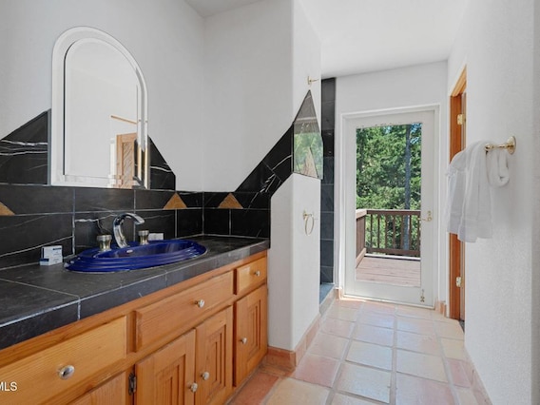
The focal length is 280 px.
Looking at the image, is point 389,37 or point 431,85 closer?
point 389,37

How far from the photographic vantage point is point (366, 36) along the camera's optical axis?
2.37 m

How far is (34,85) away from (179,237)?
110 cm

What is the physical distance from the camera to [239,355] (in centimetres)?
160

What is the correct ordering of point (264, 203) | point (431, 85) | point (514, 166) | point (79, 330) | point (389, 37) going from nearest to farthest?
point (79, 330) → point (514, 166) → point (264, 203) → point (389, 37) → point (431, 85)

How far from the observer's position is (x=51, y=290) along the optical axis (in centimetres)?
87

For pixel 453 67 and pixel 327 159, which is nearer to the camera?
pixel 453 67

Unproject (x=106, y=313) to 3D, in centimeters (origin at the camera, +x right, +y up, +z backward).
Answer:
(-50, -34, -90)

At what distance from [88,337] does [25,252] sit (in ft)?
2.02

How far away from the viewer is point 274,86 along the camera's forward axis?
1.92 m

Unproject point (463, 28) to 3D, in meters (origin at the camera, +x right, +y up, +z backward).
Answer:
(1.44, 1.29, -2.06)

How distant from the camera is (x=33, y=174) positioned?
1.23 meters

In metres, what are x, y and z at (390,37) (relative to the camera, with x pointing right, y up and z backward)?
(1.02, 1.40, -2.38)

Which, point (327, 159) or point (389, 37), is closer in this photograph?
point (389, 37)

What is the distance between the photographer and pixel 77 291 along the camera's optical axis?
86cm

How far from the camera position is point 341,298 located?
3.18 m

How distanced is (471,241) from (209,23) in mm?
2218

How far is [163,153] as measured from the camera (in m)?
1.86

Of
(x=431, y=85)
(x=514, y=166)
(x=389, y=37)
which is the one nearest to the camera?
(x=514, y=166)

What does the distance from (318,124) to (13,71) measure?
202 cm

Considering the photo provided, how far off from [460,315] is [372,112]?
2.18m

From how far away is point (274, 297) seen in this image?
194cm

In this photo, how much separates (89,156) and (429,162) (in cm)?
295
